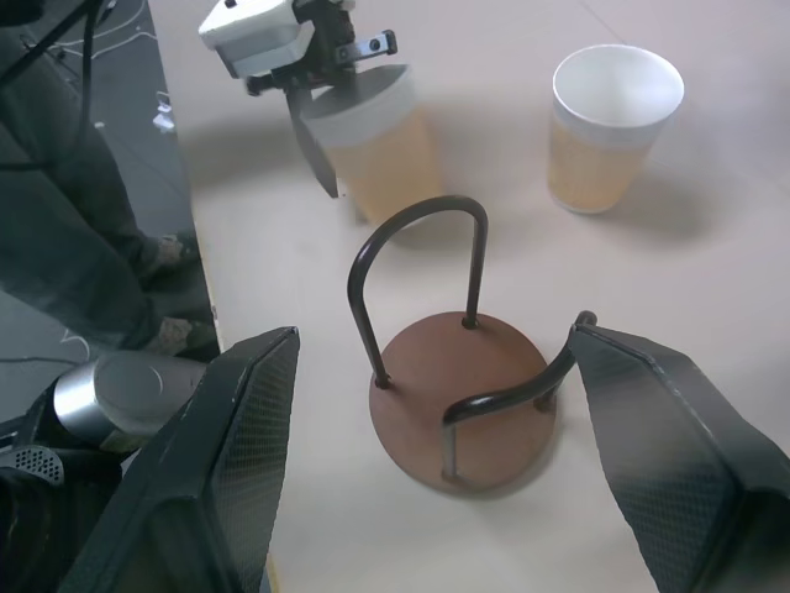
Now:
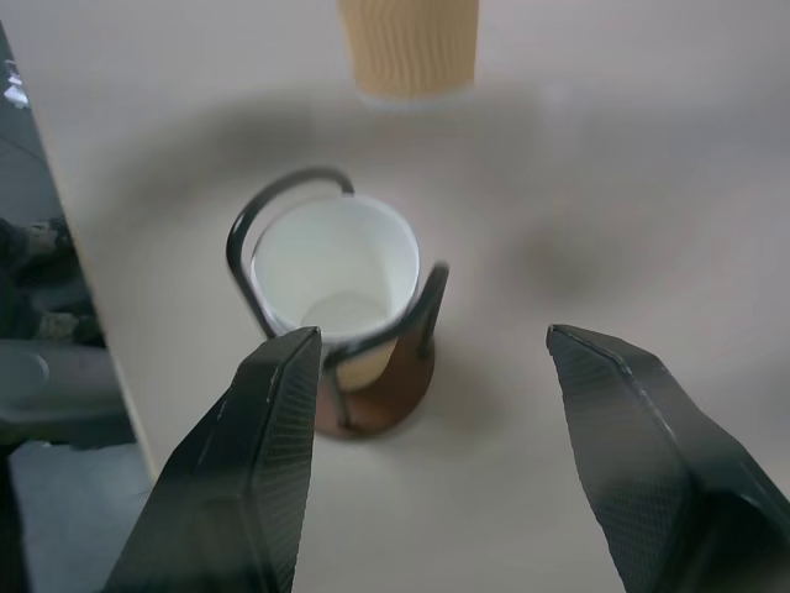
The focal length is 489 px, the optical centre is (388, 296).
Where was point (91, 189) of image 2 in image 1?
[216, 215]
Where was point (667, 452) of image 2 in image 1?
on the gripper
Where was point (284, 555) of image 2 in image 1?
on the gripper
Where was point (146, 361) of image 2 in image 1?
hidden
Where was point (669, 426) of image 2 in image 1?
on the gripper
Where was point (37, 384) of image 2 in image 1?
[152, 397]
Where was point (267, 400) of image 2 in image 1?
on the gripper
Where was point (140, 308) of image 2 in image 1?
[251, 337]
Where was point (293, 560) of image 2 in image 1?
on the gripper
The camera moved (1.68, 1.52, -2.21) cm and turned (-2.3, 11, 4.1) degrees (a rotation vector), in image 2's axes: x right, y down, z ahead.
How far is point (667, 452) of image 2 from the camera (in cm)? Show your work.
Match in image 1: it moves with the camera, so can't triangulate
Depth by eye ≈ 6.3 cm
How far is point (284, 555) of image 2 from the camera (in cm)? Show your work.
Match in image 1: it moves with the camera, so can't triangulate
Depth by eye ≈ 7.1 cm
